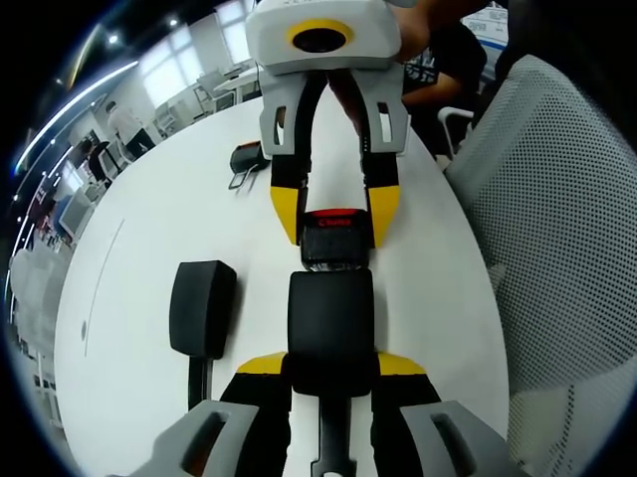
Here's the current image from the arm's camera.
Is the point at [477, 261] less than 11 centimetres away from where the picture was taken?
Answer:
No
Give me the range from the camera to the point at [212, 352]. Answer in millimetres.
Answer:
Roughly 117 millimetres
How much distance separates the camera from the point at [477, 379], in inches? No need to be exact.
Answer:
Roughly 4 inches
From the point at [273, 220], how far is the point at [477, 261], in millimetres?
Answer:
Roughly 180 millimetres
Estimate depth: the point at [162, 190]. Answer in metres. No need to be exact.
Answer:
Roughly 0.26 metres
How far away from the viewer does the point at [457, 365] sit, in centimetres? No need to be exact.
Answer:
Roughly 11 centimetres
